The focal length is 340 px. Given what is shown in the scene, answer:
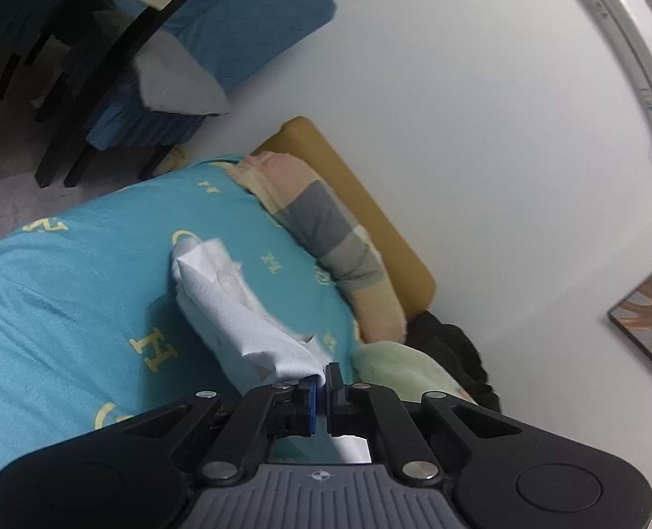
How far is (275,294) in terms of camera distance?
618mm

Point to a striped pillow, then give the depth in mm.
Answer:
(332,235), 866 mm

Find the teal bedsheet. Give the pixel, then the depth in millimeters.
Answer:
(66,290), 266 millimeters

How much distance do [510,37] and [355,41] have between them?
61.3cm

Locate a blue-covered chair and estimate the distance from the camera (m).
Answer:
(208, 61), 0.947 m

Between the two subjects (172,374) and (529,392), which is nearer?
(172,374)

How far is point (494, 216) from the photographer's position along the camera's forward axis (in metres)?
1.202

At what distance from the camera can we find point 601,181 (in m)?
1.069

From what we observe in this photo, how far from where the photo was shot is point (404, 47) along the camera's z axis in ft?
3.469

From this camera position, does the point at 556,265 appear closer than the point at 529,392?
No

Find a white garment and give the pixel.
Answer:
(236,309)

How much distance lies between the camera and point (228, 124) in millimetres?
1219

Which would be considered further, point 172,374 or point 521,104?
point 521,104

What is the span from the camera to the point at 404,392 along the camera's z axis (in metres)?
0.580

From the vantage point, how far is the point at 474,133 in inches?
44.09

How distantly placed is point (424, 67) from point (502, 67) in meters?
0.314

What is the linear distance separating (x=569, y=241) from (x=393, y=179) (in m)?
0.798

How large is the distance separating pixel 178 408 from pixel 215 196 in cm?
60.9

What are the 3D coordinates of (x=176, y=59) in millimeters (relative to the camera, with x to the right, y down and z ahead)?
(-418, -594, 784)

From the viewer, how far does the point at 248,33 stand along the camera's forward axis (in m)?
0.922

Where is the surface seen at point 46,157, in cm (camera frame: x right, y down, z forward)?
(-75.2, -30.8, 66.2)
